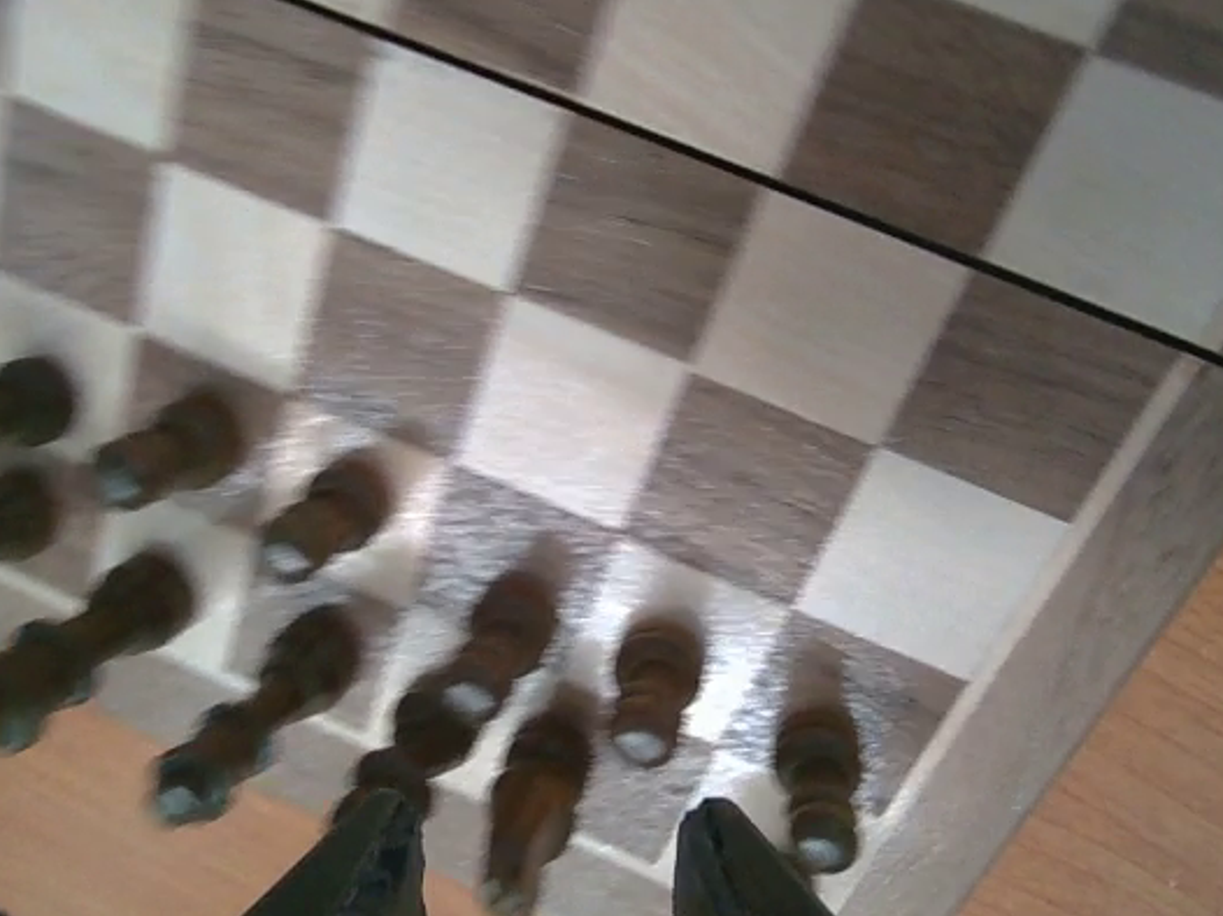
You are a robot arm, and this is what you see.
Q1. Nearer to camera: the cream square at [456, 152], or the dark pawn at [5, 524]?
A1. The cream square.

Q2. Does the cream square at [456, 152] surpass 2.3 in in width? Write 1 for yes and 0 for no.
A2. 0

Q3. For the log: distance between the dark pawn at [5, 524] and the cream square at [456, 152]?
A3. 4.2 in.

Q4. Tell me the distance from the viewpoint to the dark turned chessman at [1, 700].
A4. 5.2 in.

